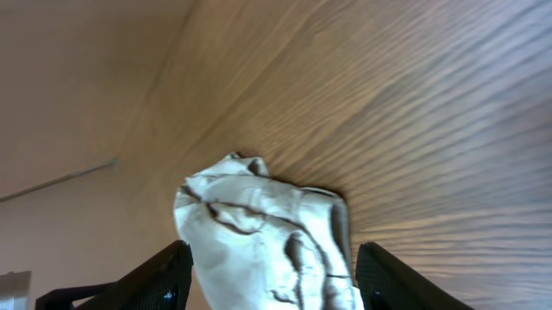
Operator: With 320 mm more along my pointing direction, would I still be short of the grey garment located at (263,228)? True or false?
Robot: False.
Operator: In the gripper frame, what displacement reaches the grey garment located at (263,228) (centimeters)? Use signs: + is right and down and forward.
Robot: [-1.2, 13.5, 17.9]
